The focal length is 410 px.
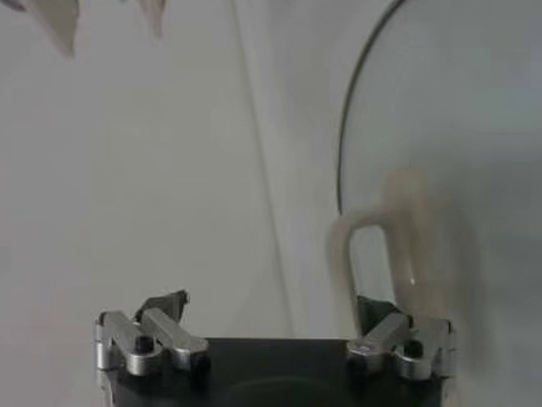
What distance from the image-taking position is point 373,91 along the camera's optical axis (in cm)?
27.2

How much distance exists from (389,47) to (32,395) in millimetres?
639

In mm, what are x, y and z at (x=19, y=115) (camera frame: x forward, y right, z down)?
(537, -343, -120)

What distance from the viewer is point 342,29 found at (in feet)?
0.958

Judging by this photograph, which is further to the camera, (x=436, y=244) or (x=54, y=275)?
(x=54, y=275)

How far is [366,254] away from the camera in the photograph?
13.08 inches

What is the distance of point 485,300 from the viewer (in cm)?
21.3

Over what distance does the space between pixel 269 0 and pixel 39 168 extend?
1.244 ft

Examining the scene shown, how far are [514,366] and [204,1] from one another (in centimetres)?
55.9

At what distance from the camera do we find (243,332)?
61.8cm

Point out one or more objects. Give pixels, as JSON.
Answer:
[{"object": "handle", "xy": [404, 249]}]

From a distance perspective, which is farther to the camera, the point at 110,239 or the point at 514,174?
the point at 110,239

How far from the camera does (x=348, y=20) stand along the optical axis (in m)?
0.282

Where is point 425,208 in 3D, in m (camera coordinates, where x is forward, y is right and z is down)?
(0.244, 0.091, 0.003)

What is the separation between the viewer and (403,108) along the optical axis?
0.245 m

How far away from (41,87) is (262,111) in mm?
304

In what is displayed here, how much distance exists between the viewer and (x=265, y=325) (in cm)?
62.3

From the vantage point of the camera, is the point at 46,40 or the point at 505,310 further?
the point at 46,40
